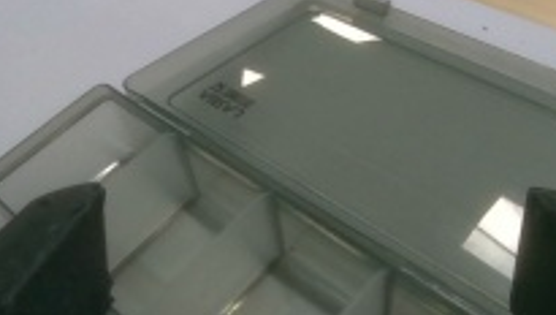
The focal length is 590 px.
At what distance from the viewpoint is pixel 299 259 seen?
0.749 ft

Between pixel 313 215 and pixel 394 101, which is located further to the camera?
pixel 394 101

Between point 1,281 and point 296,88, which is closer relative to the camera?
point 1,281

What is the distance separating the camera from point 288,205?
0.20m

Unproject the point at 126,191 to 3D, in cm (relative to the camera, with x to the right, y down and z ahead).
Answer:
(-5.7, 1.3, 21.8)

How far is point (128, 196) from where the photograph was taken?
8.71 inches

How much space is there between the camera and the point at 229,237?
19.6 centimetres

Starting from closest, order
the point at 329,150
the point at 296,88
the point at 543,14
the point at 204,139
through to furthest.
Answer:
the point at 204,139 < the point at 329,150 < the point at 296,88 < the point at 543,14

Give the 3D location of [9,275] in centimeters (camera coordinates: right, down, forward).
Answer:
(-3.2, 1.4, 6.8)

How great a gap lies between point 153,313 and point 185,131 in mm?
73

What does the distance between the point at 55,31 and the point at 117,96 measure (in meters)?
0.13

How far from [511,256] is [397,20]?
0.15 meters

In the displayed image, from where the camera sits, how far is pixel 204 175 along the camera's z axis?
0.801 feet

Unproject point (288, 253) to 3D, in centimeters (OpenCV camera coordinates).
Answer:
(0.4, 3.8, 23.0)

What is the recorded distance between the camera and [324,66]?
0.30 meters

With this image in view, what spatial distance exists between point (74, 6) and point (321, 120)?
186mm

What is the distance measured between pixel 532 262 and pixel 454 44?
0.22 meters

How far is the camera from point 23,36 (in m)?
0.35

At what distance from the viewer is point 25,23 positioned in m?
0.36

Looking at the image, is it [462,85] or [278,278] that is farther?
[462,85]

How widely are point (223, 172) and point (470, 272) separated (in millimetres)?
102

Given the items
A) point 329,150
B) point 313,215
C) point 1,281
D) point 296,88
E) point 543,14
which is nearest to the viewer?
point 1,281

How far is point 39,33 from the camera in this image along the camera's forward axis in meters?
0.35
